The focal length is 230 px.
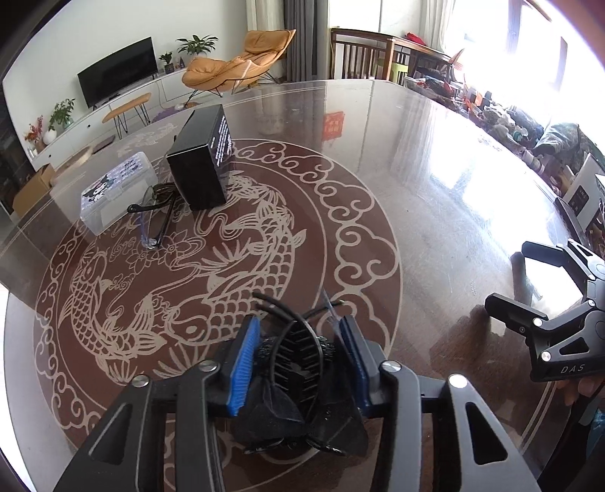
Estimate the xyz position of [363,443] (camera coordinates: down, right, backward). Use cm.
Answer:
(9.5, 3.5, -9.2)

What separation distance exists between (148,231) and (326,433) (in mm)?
200

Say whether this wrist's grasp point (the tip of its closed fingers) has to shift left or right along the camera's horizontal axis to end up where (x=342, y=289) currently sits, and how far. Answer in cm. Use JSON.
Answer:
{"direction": "right", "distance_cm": 2.9}

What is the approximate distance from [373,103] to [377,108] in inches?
1.03

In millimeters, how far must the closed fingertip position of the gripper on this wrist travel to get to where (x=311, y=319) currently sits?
9

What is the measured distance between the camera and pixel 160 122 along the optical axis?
326mm

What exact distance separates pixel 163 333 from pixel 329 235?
0.435 ft

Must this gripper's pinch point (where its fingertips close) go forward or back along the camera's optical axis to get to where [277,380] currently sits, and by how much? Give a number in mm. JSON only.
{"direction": "back", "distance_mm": 31}

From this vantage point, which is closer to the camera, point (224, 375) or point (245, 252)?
point (224, 375)

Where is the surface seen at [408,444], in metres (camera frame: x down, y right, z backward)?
(0.047, 0.029, -0.041)

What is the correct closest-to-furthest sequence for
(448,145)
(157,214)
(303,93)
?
(157,214), (448,145), (303,93)

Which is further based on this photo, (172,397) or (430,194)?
(430,194)

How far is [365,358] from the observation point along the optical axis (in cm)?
8.2

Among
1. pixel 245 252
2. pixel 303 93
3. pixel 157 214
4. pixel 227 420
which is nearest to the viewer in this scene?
pixel 227 420

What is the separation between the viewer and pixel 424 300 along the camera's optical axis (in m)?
0.137

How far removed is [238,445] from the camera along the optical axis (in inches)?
3.61

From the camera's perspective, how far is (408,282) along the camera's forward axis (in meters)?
0.145

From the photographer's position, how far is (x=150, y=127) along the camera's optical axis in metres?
0.319

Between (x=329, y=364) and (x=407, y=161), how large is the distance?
0.765 feet

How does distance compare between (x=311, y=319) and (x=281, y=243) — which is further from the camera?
(x=281, y=243)

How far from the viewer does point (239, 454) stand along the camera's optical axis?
3.50 inches

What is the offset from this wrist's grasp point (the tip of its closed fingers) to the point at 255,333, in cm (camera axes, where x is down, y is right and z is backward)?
(0.0, -1.9, 2.2)

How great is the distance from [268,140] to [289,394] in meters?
0.258

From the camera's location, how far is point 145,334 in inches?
4.88

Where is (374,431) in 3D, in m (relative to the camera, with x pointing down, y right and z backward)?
(0.090, 0.042, -0.095)

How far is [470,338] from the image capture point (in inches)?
4.71

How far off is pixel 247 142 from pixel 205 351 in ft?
0.762
